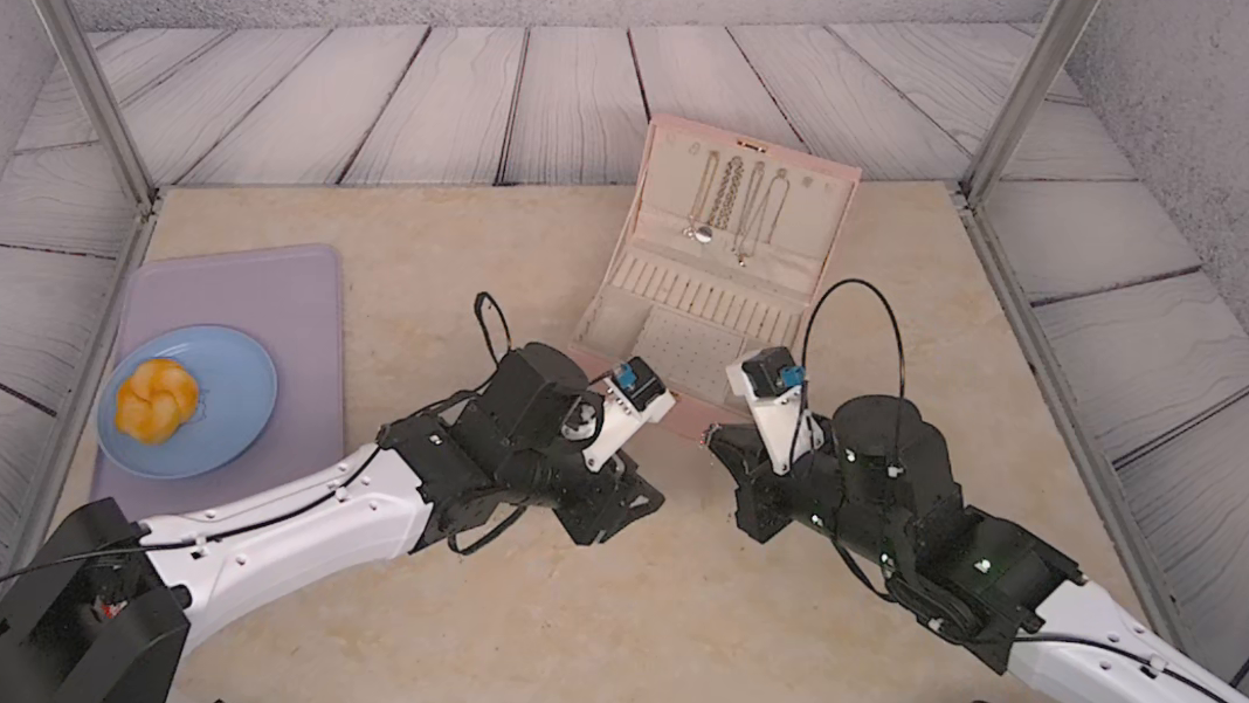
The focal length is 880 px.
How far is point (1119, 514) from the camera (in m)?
0.965
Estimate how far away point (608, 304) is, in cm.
103.1
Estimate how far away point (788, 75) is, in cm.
113.9
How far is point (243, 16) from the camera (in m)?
1.065
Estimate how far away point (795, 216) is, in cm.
96.1
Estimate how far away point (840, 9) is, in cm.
106.1
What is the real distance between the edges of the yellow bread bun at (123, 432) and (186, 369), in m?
0.092
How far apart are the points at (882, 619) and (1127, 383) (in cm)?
40.4
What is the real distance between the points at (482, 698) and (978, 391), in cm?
65.7
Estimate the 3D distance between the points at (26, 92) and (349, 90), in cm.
37.1
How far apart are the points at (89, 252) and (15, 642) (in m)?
0.773
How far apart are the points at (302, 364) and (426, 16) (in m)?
0.442
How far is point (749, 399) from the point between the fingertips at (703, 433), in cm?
10.7
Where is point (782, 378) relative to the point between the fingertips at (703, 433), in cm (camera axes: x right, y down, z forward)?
3.4, -6.5, -11.8
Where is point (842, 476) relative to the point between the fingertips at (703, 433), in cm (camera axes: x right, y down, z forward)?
6.1, -0.4, -16.5
